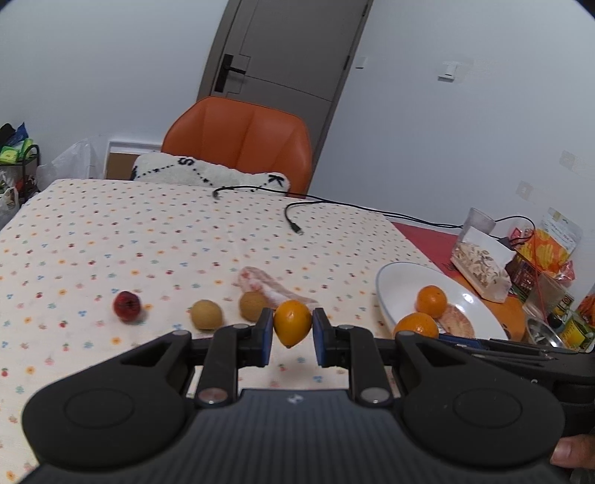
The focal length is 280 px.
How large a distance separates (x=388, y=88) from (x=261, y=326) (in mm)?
1527

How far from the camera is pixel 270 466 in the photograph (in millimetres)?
39

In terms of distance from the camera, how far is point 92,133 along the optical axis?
1193 mm

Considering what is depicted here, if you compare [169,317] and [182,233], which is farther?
[182,233]

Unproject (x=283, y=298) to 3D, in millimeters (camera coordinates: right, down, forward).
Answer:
(-11, 46, 256)

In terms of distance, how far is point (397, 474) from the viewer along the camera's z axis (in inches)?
1.36

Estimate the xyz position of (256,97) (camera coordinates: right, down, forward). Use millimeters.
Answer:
(-230, -910, 1478)

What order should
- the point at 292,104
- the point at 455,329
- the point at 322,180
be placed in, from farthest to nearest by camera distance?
the point at 322,180
the point at 292,104
the point at 455,329

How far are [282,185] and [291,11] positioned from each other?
51.74 inches

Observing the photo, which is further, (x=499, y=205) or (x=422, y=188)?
(x=422, y=188)

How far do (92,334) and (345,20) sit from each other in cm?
200.5

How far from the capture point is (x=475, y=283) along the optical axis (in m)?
0.46

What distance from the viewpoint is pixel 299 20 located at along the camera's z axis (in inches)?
49.46

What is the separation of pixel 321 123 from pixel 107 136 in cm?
136.8

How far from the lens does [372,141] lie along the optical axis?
1370 millimetres

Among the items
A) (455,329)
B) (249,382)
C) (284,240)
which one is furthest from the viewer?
(284,240)

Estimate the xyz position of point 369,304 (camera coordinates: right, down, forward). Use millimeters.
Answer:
(90, 67, 322)

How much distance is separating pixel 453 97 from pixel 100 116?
180.9 cm

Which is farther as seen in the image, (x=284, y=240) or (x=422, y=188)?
(x=422, y=188)

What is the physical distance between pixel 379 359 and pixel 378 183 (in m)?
1.36

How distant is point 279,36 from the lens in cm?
128.6

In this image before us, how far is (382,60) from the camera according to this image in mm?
1264

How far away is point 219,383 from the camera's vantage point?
65 millimetres
